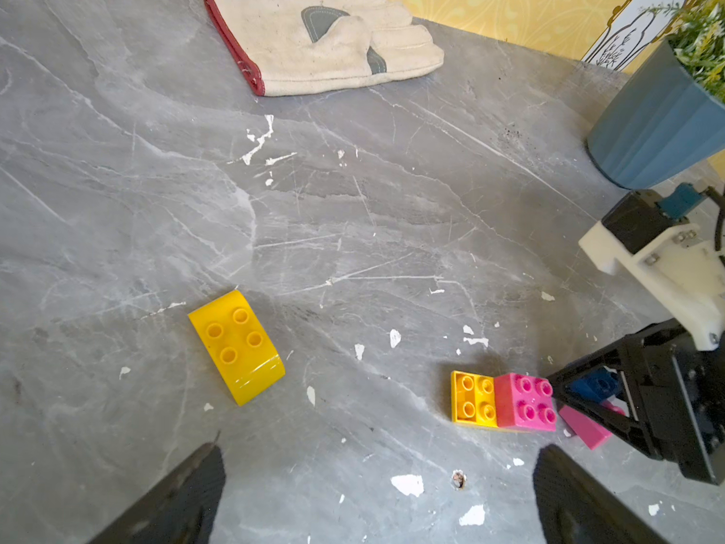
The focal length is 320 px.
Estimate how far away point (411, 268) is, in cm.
27.6
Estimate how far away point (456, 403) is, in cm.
22.2
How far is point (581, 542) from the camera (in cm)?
7.9
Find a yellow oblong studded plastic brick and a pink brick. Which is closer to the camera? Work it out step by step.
Yellow oblong studded plastic brick: pixel (242, 349), depth ≈ 19.0 cm
Pink brick: pixel (520, 393), depth ≈ 21.1 cm
Comparison: 19.0 < 21.1
Closer: yellow oblong studded plastic brick
